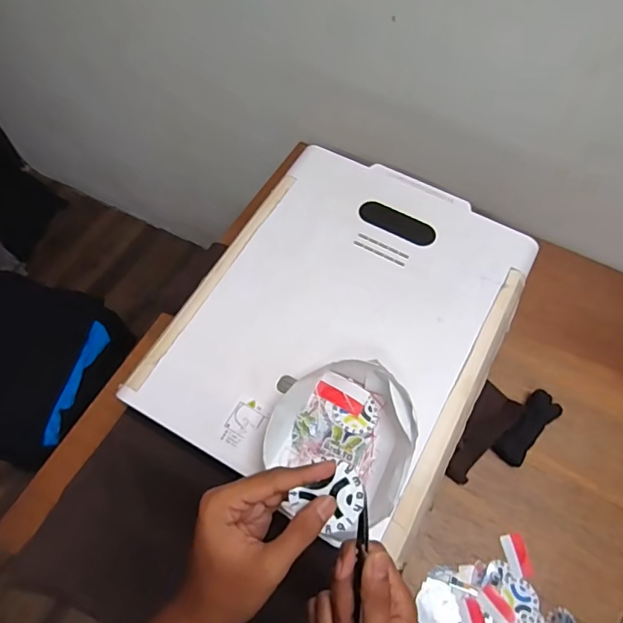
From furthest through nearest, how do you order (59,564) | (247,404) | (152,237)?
(152,237) > (59,564) > (247,404)

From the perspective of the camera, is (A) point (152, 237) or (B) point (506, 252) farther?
(A) point (152, 237)

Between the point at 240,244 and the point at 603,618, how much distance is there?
2.361ft

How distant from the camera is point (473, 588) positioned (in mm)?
650

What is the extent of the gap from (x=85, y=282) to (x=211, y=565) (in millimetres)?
1765

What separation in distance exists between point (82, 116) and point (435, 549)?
6.640 feet

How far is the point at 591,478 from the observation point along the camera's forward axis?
71.9cm

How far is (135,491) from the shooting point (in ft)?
2.29

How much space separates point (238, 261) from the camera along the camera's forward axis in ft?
2.29

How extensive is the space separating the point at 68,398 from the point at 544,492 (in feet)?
2.90

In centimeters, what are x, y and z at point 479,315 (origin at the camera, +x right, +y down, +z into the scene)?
(23.1, 0.6, 65.7)

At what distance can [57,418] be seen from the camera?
955mm

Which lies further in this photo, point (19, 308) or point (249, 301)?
point (19, 308)

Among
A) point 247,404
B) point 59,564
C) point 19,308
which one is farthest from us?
point 19,308

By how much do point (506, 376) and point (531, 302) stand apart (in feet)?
0.58

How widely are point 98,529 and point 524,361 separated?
2.378ft

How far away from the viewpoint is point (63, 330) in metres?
1.27

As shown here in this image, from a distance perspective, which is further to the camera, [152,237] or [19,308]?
[152,237]

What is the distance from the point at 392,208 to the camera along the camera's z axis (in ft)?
2.43

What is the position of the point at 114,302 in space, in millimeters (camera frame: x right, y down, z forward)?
(-772, -37, 1870)

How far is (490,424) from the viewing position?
76.3 cm

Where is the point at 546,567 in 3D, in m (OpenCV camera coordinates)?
(0.331, 0.360, 0.672)

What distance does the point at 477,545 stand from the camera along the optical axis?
689 mm
